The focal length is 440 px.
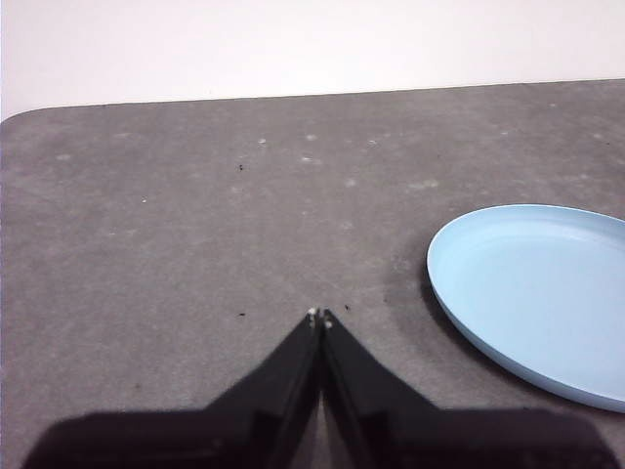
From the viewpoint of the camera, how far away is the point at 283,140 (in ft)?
1.92

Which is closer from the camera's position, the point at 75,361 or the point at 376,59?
the point at 75,361

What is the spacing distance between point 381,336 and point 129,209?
280 mm

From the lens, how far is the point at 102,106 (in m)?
0.71

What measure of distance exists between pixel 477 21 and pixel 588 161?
1.126 feet

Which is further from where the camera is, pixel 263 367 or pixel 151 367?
pixel 151 367

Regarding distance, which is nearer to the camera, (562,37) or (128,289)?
(128,289)

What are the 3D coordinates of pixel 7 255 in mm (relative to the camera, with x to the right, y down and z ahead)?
(-259, 17, 368)

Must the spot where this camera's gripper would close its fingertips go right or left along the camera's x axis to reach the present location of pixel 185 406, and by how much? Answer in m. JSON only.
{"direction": "left", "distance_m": 0.076}

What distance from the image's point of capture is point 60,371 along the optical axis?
0.27m

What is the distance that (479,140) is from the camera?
0.58m

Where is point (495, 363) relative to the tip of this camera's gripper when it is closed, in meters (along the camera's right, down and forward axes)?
(0.106, 0.049, 0.149)

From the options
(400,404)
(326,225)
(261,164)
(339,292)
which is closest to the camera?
(400,404)

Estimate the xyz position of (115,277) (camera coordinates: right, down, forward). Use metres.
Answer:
(-0.157, 0.033, 0.343)

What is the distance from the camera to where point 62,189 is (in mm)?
468

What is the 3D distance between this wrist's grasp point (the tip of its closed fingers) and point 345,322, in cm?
18.2

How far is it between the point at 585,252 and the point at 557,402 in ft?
0.52

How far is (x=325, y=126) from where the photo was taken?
0.63 meters

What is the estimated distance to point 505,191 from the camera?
1.519 feet

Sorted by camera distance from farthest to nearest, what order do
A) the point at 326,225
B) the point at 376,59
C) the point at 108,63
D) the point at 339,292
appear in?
the point at 376,59 > the point at 108,63 > the point at 326,225 > the point at 339,292

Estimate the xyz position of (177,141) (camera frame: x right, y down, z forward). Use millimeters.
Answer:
(-187, -124, 583)

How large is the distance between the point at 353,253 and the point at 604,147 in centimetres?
40.1

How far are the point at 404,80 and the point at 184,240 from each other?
54.2cm

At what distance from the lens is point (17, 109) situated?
2.295ft

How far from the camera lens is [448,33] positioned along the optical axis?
738 millimetres

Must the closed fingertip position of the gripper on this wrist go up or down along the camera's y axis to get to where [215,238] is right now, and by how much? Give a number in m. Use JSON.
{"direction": "up", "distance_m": 0.027}

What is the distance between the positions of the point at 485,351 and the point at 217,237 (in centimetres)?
23.6
